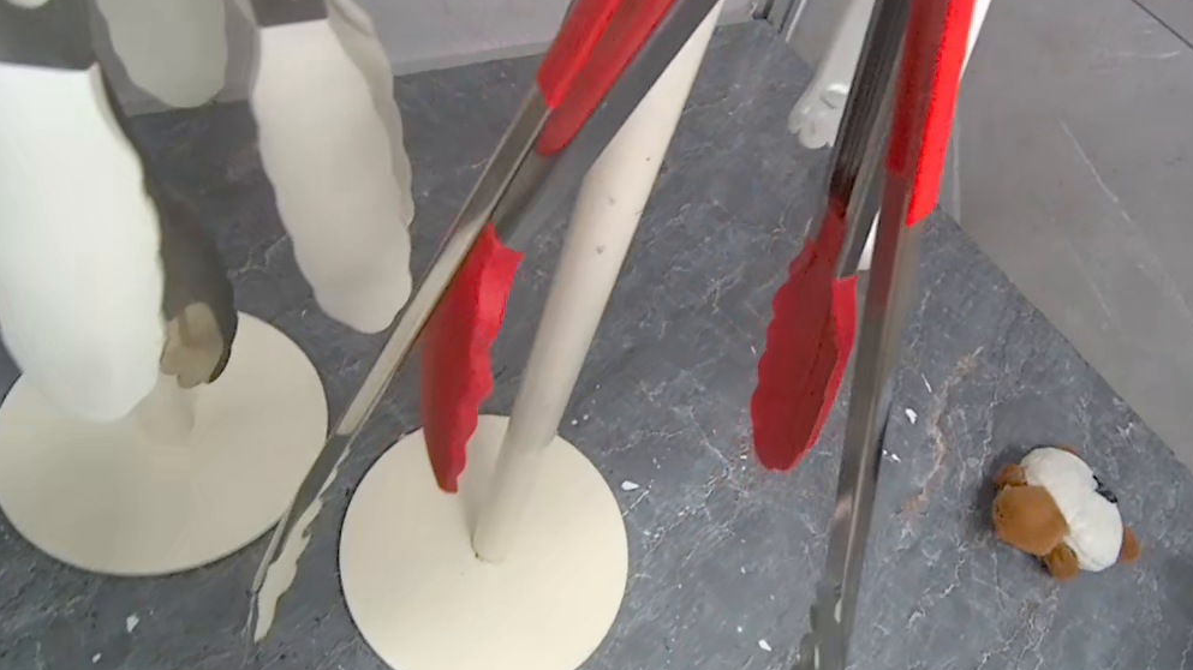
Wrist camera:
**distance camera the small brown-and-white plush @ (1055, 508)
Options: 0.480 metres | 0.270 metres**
0.480 metres

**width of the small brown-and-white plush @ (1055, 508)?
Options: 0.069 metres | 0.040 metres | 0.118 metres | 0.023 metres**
0.069 metres

